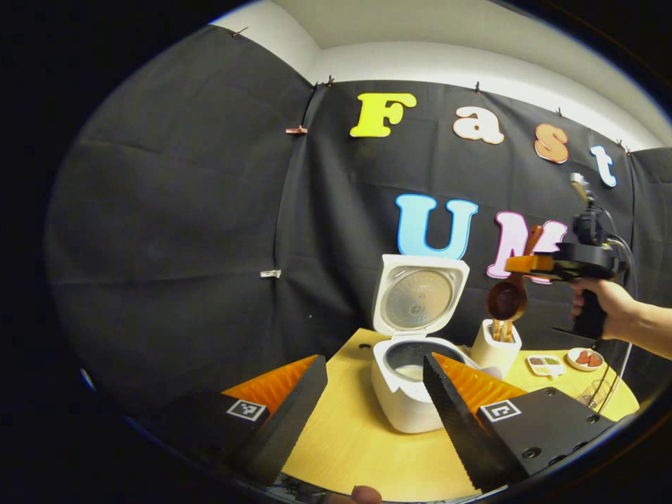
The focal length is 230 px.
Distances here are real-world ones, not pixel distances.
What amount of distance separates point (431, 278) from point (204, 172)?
2.518 ft

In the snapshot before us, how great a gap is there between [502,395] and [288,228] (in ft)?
3.28

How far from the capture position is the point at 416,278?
507mm

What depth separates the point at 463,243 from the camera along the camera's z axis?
78.9cm

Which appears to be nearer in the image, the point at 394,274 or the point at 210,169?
the point at 394,274

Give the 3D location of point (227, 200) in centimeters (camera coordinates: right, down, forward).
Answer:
(-39.2, -20.6, 71.6)

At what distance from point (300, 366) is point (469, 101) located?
1.25 m

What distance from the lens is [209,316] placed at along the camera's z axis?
69.0 cm

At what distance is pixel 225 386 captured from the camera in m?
0.71

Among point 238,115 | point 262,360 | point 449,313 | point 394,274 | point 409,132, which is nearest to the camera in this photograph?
point 394,274

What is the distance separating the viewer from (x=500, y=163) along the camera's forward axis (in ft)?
2.27

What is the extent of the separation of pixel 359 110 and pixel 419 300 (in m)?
0.99

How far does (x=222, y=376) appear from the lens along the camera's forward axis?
0.71 metres

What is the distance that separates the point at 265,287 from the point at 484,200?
1.03 metres

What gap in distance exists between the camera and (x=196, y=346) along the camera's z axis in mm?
619

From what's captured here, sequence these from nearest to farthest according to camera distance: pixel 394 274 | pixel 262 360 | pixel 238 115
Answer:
1. pixel 394 274
2. pixel 238 115
3. pixel 262 360

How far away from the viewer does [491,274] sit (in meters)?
0.74

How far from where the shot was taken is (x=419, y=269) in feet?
1.61

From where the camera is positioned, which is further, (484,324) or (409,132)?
(409,132)

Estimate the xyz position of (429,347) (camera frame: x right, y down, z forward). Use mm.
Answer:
(257, 312, 543)

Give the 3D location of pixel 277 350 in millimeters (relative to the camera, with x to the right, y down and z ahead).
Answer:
(-313, 554, 1006)

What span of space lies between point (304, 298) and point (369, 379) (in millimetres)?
548

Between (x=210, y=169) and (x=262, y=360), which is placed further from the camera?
(x=262, y=360)
